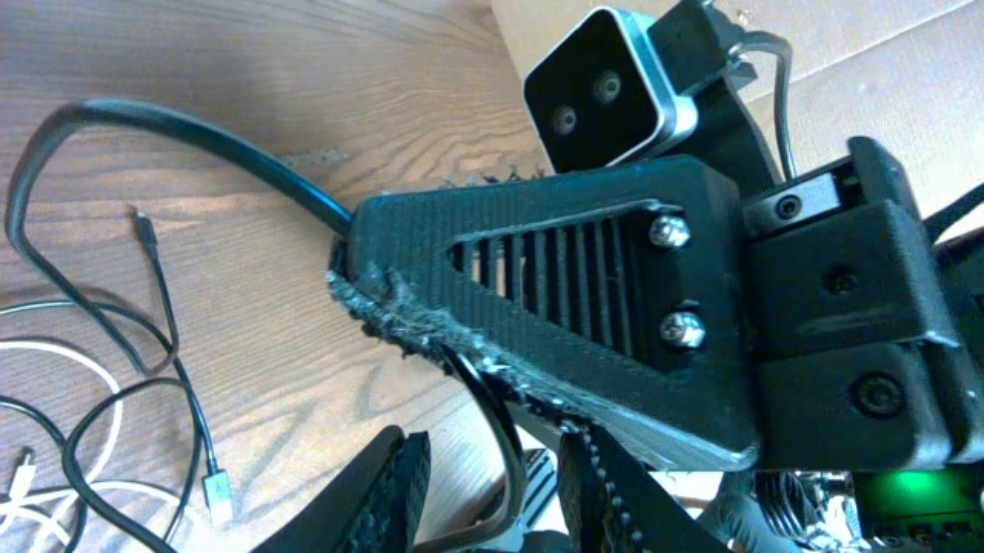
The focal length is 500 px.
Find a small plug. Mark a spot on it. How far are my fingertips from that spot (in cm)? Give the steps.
Where the fingertips would meet: at (490, 454), depth ≈ 9.5 cm
Small plug: at (217, 483), depth ≈ 37.4 cm
Ahead = object depth - fingertip depth = 37.4 - 9.5 = 27.9 cm
Right of the fingertips ≈ -20.9 cm
Down from the fingertips ≈ 12.2 cm
Distance = √(ahead² + right² + down²) = √(27.9² + (-20.9)² + 12.2²) = 36.9 cm
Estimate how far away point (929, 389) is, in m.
0.081
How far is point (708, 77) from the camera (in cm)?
13.5
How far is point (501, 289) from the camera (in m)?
0.089
